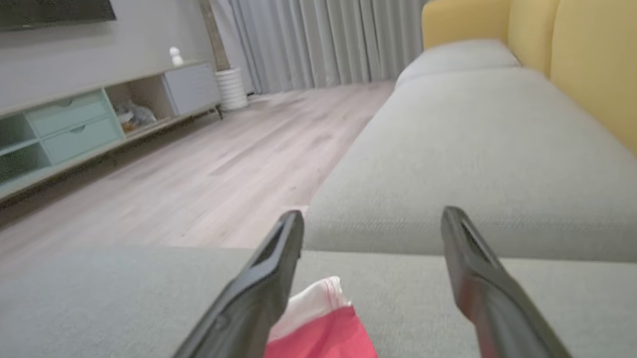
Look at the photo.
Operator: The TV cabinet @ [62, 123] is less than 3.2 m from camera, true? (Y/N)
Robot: Y.
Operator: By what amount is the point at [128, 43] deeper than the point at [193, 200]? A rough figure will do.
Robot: 1.1 m.
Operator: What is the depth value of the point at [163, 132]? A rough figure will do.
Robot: 3.2 m.
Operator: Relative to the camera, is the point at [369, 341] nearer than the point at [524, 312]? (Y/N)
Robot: N.
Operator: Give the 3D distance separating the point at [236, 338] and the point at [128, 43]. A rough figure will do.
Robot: 3.2 m.
